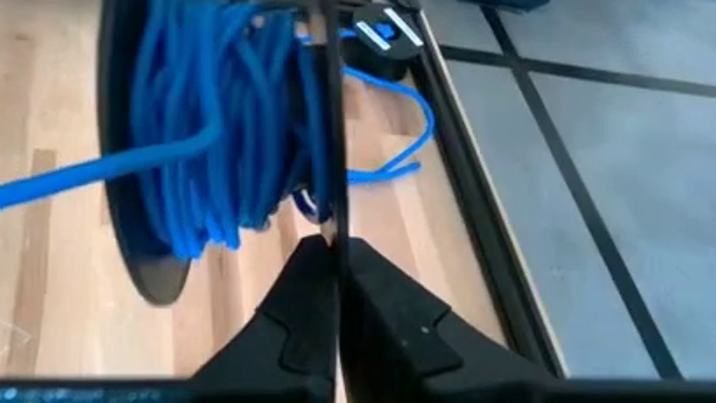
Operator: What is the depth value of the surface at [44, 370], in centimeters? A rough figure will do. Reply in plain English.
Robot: The estimated depth of the surface at [44, 370] from the camera is 28 cm.
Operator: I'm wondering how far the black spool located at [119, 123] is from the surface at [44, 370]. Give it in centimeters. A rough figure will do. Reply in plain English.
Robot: The 3D distance between the surface at [44, 370] and the black spool located at [119, 123] comes to 24 cm.
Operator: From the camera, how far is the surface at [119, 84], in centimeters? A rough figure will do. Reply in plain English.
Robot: The surface at [119, 84] lies at roughly 10 cm from the camera.
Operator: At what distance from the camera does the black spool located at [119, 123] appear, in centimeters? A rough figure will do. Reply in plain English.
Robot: In this image, the depth of the black spool located at [119, 123] is roughly 10 cm.
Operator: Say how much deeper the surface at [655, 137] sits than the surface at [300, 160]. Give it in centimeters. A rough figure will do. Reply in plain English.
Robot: How much farther the surface at [655, 137] is than the surface at [300, 160] from the camera: 205 cm.
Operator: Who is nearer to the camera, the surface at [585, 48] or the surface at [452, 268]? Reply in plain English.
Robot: Checking the surface at [585, 48] against the surface at [452, 268], the one with less depth is the surface at [452, 268].
